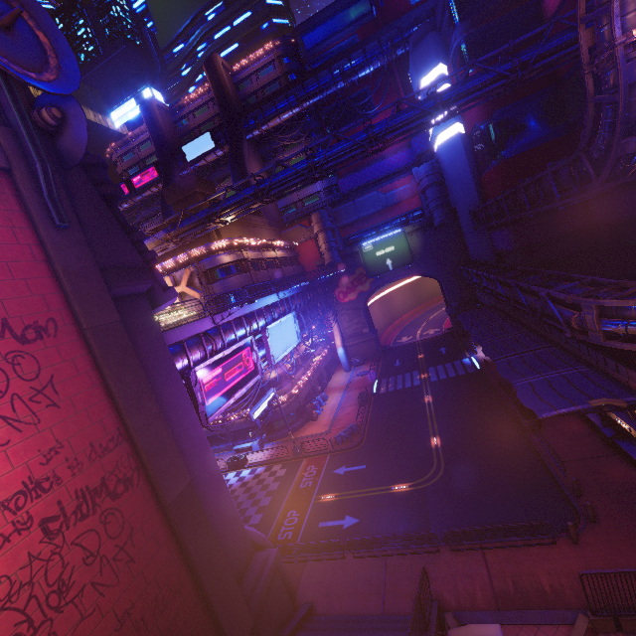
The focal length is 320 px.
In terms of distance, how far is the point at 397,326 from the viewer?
232 ft

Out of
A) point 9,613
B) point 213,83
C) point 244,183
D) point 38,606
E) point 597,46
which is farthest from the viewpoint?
point 213,83

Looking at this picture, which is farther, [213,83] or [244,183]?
[213,83]

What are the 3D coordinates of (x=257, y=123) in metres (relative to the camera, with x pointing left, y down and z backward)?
(10.48, -33.85, -55.41)

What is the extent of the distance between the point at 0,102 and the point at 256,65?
63.2 m

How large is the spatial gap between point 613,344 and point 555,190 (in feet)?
38.0

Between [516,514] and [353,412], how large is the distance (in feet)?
66.1

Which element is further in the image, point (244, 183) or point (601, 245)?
point (244, 183)

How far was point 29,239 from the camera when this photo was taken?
9.23 meters

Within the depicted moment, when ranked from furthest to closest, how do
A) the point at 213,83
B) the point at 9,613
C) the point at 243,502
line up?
the point at 213,83
the point at 243,502
the point at 9,613

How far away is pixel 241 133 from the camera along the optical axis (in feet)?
179

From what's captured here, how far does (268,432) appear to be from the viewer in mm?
37000

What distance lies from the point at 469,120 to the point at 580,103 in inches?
432

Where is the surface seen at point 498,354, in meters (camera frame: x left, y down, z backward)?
(-13.71, 2.76, -24.17)

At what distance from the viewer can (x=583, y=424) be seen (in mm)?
21953

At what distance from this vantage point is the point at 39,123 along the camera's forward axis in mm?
10203

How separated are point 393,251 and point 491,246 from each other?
44.0ft

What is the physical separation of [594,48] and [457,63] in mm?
20338

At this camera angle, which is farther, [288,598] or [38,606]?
[288,598]

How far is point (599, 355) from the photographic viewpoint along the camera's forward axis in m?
17.3

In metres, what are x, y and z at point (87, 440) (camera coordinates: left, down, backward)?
(6.55, 3.49, -9.05)

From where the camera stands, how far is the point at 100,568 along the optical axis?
331 inches

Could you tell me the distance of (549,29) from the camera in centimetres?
2003
